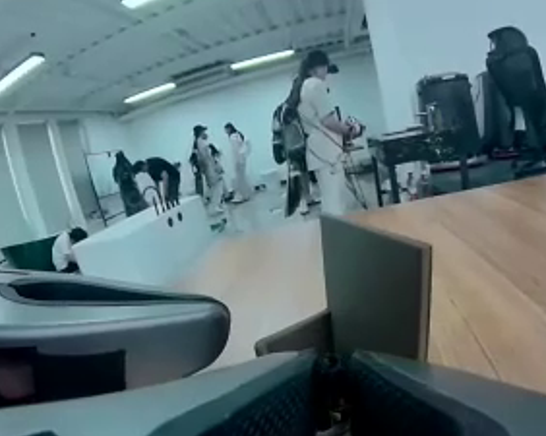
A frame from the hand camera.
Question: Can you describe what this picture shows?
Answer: A tilted view past a gripper and a wooden surface shows several people standing or bending down in a large, pale room with ceiling lights.

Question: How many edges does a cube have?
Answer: A cube has twelve edges.

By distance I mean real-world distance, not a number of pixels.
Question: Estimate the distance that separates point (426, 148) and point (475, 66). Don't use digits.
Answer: eight feet

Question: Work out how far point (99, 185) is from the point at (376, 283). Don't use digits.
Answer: twenty-two feet

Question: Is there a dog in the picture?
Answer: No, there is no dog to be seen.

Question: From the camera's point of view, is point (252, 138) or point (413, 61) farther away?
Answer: point (252, 138)

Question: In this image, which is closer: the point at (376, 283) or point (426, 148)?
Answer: the point at (376, 283)

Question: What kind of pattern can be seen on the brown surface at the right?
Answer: Wood grain

